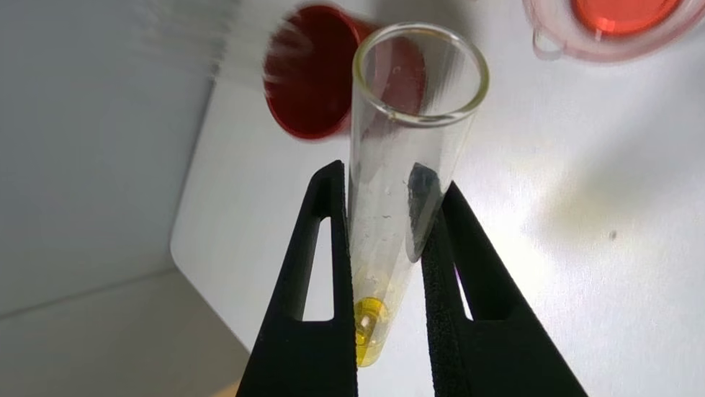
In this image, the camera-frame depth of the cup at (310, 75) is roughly 313 mm.
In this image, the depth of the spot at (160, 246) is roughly 559 mm.
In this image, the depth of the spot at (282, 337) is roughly 80 mm.
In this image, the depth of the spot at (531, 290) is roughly 309 mm.
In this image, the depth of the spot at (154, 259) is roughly 561 mm.
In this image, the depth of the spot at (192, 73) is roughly 456 mm.
